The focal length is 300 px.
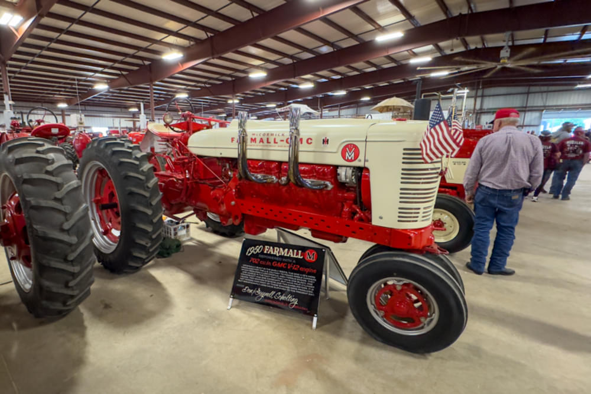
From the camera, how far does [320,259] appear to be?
7.45ft

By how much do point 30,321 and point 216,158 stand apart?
184 centimetres

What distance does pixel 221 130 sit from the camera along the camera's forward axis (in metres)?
2.71

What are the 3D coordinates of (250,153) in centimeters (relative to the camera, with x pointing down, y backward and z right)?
(-35, -244, -37)

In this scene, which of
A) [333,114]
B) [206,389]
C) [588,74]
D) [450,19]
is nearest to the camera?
[206,389]

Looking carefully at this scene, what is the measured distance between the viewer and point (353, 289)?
197 cm

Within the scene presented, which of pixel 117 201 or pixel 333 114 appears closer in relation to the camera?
pixel 117 201

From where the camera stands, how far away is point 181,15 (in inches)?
287

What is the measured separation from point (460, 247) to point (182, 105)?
71.5ft

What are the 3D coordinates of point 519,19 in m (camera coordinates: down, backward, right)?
(-4.17, -6.98, 5.25)

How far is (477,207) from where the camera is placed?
3072mm

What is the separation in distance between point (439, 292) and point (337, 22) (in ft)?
26.8

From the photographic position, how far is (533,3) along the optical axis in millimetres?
6855

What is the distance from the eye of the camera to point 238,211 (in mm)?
2596

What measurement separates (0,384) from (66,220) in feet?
2.97

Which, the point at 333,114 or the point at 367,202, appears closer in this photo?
the point at 367,202

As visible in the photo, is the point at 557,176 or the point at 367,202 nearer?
the point at 367,202

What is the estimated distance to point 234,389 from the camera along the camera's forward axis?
5.27 feet

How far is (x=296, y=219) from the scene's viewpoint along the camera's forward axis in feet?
7.34

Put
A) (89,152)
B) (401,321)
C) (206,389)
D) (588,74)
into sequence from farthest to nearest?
(588,74) > (89,152) > (401,321) > (206,389)

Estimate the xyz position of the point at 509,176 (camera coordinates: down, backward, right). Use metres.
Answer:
(-0.19, -2.79, 2.00)

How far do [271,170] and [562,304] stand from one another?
2.74m

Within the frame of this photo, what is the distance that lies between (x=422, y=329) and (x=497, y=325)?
0.82m
